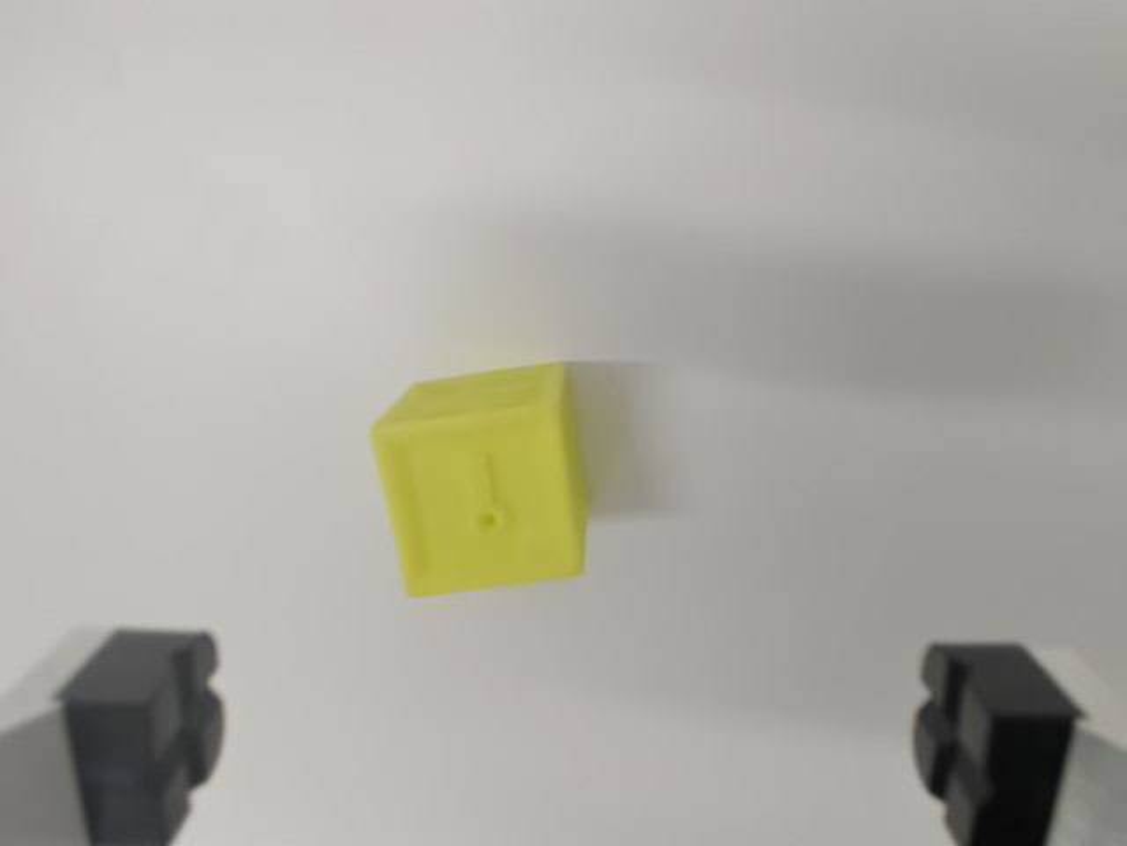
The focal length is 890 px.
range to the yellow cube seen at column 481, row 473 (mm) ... 259
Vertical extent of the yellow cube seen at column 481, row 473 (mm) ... 50
